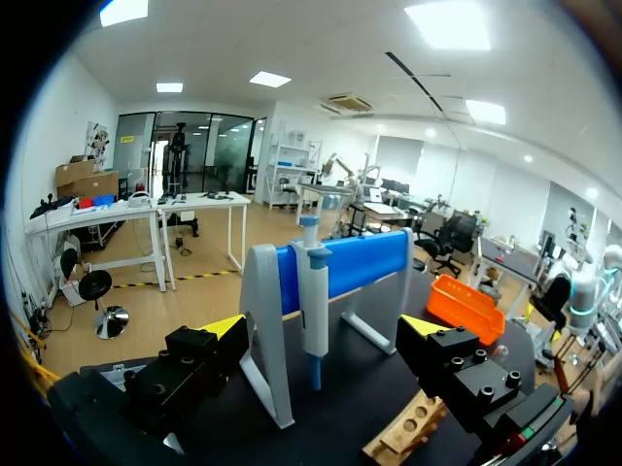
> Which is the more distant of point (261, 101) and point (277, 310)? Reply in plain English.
Out of point (261, 101) and point (277, 310), the one further from the camera is point (261, 101).
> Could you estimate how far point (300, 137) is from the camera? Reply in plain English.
The range from the camera to point (300, 137) is 14.2 ft.
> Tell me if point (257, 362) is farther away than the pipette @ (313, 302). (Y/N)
Y.
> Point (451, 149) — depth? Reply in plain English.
Point (451, 149) has a depth from the camera of 13.6 ft.
